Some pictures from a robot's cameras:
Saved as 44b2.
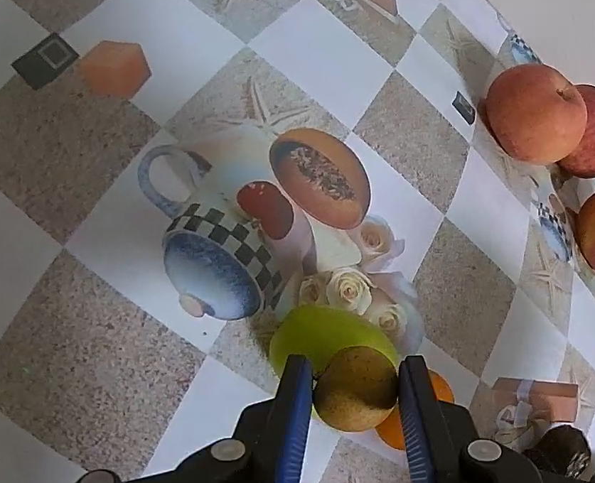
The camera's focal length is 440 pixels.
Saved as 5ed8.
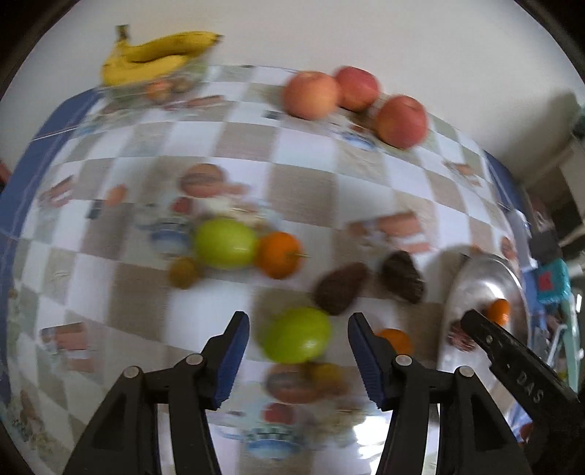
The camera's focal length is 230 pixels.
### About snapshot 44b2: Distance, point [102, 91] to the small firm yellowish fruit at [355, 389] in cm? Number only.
14

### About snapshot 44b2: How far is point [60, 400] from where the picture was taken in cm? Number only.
12

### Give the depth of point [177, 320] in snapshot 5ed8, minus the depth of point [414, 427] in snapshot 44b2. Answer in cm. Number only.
7

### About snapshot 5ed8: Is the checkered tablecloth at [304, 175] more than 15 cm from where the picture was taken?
Yes

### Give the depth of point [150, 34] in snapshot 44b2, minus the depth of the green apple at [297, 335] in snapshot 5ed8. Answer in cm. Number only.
3

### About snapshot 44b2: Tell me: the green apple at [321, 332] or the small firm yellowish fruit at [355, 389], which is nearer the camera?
small firm yellowish fruit

